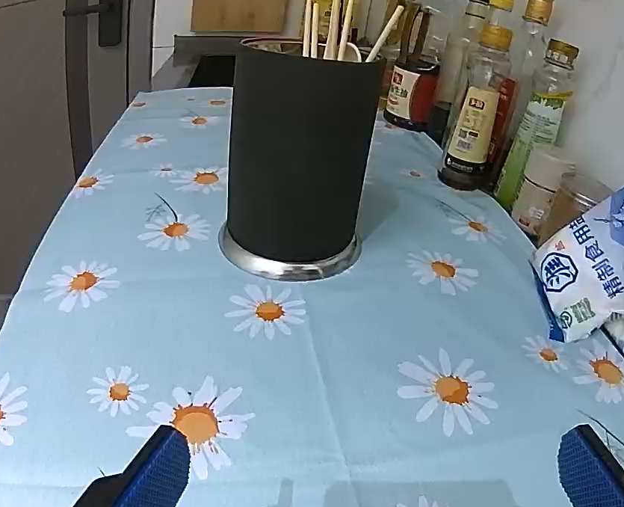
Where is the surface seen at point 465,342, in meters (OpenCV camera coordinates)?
(0.108, 0.062, 0.308)

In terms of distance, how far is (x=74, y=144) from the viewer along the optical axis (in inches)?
50.83

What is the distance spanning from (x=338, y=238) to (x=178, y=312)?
13.4 centimetres

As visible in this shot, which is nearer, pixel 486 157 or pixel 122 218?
pixel 122 218

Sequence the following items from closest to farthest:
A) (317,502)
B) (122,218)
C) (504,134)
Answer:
(317,502) < (122,218) < (504,134)

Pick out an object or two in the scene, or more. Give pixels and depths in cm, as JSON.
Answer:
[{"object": "daisy tablecloth", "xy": [346, 372], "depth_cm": 27.6}, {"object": "blue-white salt bag", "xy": [622, 252], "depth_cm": 31.5}, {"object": "black cylindrical utensil holder", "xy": [297, 162], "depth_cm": 30.9}]

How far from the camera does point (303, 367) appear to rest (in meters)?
0.277

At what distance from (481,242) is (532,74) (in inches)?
8.26

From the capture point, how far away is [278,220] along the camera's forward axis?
335 millimetres

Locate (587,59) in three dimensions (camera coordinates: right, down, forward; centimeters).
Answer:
(29.5, -22.8, 41.7)

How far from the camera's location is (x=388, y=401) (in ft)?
0.851

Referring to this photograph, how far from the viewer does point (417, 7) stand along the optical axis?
61.8 centimetres

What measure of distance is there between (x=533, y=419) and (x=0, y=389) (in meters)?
0.339

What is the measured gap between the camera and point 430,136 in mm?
659

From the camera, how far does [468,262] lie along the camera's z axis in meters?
0.394

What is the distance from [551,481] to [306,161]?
0.254m

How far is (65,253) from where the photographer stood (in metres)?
0.355

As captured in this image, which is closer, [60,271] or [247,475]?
[247,475]
